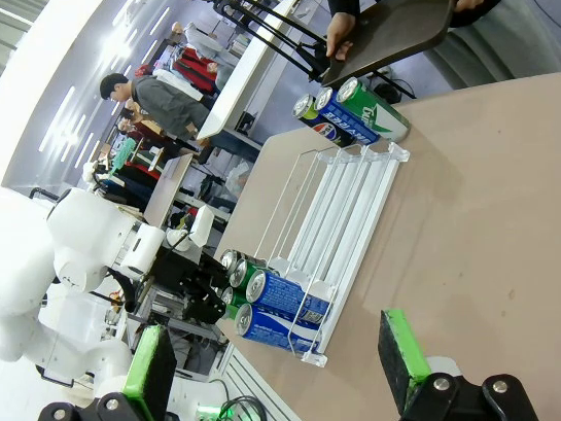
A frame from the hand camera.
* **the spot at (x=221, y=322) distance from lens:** 94.3cm.
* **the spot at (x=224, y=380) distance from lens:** 108.0cm.
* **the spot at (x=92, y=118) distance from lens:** 414.4cm.
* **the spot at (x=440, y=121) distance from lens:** 55.9cm.
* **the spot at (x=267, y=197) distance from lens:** 102.3cm.
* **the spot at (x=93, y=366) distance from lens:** 86.9cm.
